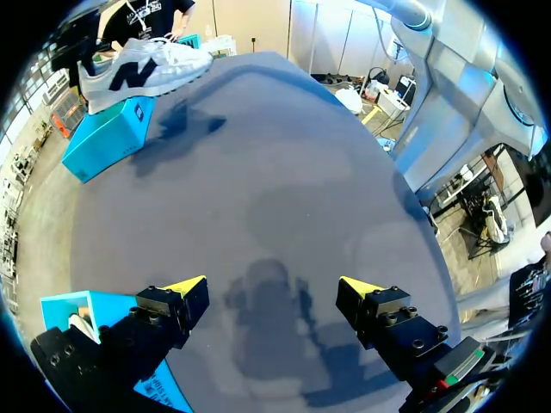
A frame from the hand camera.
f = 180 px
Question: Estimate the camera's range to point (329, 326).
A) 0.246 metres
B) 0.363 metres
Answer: A

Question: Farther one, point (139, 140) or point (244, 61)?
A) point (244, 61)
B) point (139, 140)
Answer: A

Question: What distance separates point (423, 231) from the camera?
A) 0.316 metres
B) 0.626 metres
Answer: A

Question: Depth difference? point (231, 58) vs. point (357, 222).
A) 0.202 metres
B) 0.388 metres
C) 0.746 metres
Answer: B

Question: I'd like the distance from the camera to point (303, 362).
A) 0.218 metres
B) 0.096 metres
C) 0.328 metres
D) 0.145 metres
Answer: A

